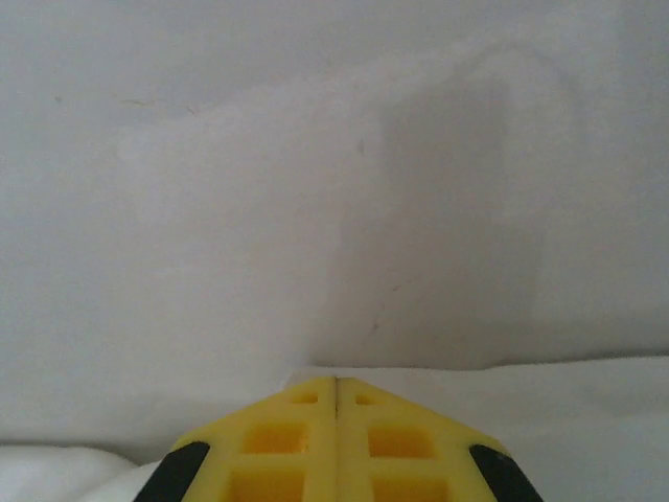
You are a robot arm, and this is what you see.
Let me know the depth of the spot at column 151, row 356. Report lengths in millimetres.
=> 126 mm.
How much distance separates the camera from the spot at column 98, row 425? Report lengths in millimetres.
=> 139 mm.
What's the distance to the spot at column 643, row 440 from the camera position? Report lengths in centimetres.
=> 9.9 cm.
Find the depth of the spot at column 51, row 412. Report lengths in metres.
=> 0.144 m.
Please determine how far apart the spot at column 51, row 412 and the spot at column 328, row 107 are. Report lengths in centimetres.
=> 14.2 cm.
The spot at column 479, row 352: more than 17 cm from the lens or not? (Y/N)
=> N.
